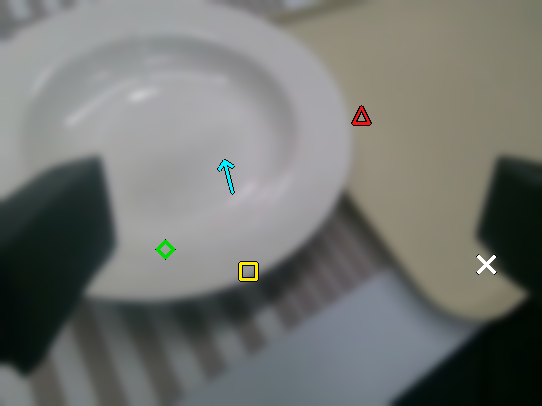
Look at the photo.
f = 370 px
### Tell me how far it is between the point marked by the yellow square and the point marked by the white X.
15.1cm

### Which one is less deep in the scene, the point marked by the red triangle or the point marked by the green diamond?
the point marked by the green diamond

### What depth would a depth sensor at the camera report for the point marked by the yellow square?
17.0cm

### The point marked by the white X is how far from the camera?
22.1cm

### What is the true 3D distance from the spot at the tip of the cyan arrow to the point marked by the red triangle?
10.9cm

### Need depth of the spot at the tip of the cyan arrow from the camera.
22.7cm

